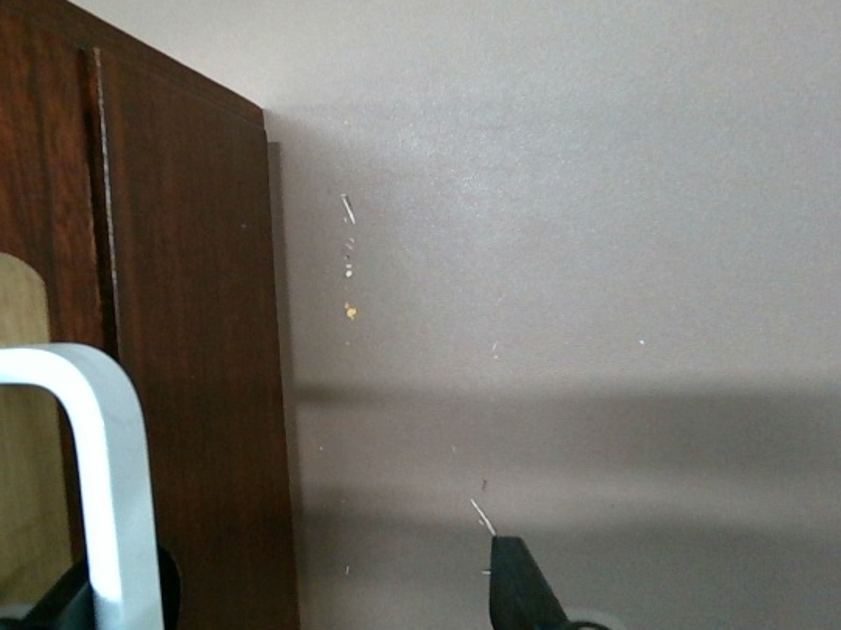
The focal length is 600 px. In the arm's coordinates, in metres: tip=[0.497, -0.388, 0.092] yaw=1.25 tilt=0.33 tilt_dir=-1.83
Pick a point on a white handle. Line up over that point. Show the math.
White handle: pixel (90, 385)
Where the gripper would land: (406, 440)
Offset right in the image: about -0.025 m
Offset up in the image: about 0.055 m
Image right, in the arm's axes = (cos(yaw), sin(yaw)) = (cos(1.25), sin(1.25)) = (0.315, 0.949)
Image up, in the arm's axes = (-sin(yaw), cos(yaw)) = (-0.949, 0.315)
Move = offset right * image right + offset up * image up = -0.025 * (0.315, 0.949) + 0.055 * (-0.949, 0.315) = (-0.060, -0.006) m
New position = tip + move = (0.497, -0.388) + (-0.060, -0.006) = (0.437, -0.394) m
Distance to move = sqrt((-0.060)^2 + (-0.006)^2) = 0.060 m
Lined up before moving (within 0.02 m)? 0.060 >= 0.02, so no
